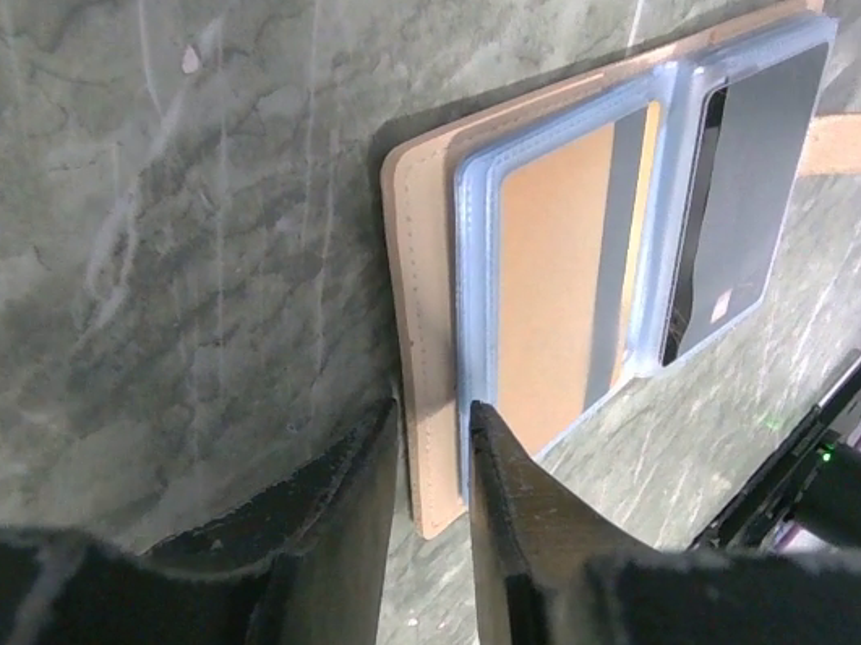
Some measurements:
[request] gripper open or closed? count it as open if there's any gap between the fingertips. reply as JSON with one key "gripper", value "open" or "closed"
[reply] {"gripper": "open"}
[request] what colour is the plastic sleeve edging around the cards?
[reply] light blue
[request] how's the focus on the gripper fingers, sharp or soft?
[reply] soft, a bit blurry
[request] Is the tan-brown folding card holder seen at (420, 297) at a distance of less than 10 mm from the tips of the gripper fingers?
[reply] no
